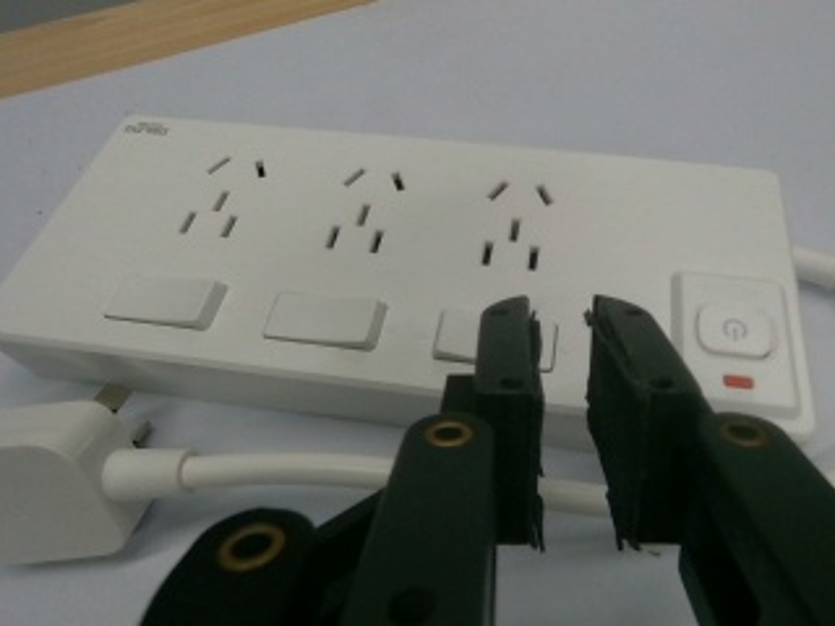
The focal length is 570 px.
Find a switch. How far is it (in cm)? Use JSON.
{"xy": [160, 301], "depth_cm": 14.7}
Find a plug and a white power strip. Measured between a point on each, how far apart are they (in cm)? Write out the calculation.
Plug: at (35, 515), depth ≈ 12.5 cm
White power strip: at (264, 267), depth ≈ 15.5 cm
Gap in the image plane ≈ 6.9 cm
Depth gap = 15.5 - 12.5 = 3.0 cm
Straight-line distance = sqrt(gap in the image plane^2 + depth gap^2) = sqrt(6.9^2 + 3.0^2) = 7.5 cm
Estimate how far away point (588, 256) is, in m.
0.15
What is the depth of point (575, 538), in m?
0.14
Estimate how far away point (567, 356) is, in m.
0.14
